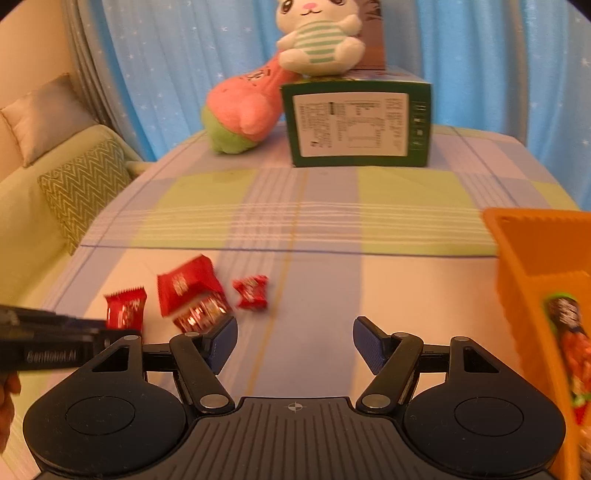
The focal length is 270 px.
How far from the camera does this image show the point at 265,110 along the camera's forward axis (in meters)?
0.385

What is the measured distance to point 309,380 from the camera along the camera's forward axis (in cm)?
18.0

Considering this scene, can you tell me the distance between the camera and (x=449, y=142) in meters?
0.418

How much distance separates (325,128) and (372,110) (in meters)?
0.069

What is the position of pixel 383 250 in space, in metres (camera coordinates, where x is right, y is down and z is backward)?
(0.085, -0.004, -0.255)

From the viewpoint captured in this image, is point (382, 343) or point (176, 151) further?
point (176, 151)

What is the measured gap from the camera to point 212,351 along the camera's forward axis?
0.093m

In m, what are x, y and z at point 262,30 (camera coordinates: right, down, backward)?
(-0.089, -0.623, -0.577)

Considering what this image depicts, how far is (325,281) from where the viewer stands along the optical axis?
0.240 metres

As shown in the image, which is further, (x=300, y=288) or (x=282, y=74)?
(x=282, y=74)

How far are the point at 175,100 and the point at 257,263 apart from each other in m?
0.986

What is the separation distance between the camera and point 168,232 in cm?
32.6

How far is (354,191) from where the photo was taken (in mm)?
330

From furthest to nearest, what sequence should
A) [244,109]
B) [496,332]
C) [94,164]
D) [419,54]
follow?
[94,164] → [419,54] → [244,109] → [496,332]

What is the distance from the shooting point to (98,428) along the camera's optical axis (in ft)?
0.128

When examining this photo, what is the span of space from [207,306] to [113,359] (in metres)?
0.151

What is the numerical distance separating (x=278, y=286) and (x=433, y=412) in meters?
0.199

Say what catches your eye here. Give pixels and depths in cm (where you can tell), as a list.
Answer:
- white rabbit plush (320, 40): 28.4 cm
- long dark-and-red sausage-style packet (571, 343)
- zigzag cushion (87, 188): 84.5 cm
- orange ribbed tray (517, 250)
- green carton (356, 124): 33.3 cm
